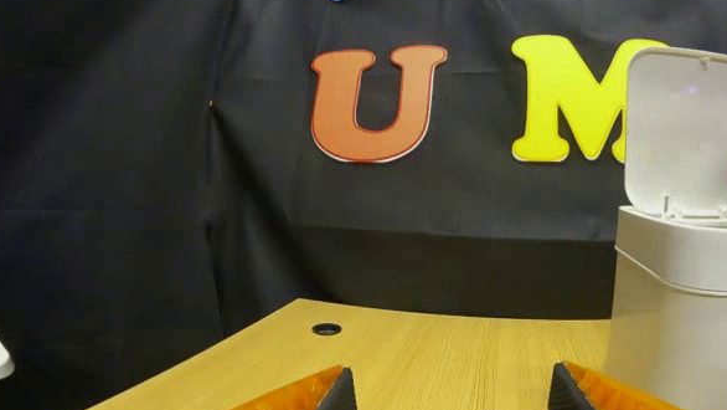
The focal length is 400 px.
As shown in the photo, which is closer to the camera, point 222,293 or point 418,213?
point 418,213

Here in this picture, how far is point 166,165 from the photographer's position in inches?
31.86

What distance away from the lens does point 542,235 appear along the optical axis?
680 millimetres

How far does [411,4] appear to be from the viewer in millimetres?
826

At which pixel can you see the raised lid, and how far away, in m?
(684,132), 0.301 m

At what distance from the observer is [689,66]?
0.282 m

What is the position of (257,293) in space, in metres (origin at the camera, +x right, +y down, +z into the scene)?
(-0.265, 0.238, 0.918)

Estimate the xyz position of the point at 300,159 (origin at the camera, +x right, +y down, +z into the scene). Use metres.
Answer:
(-0.142, -0.113, 0.872)

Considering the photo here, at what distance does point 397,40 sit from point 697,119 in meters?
0.687

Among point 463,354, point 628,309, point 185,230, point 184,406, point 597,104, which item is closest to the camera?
point 628,309

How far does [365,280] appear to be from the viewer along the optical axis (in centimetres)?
81.2

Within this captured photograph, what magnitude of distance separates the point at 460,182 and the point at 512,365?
15.99 inches

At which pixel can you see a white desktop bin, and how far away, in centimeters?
(721, 324), 15.7 centimeters

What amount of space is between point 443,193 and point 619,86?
0.444 meters

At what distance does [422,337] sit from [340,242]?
304 mm

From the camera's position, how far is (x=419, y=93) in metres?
0.803

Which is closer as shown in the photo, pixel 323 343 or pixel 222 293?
pixel 323 343

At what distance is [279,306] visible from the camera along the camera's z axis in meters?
0.907

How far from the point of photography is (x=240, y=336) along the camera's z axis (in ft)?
2.033
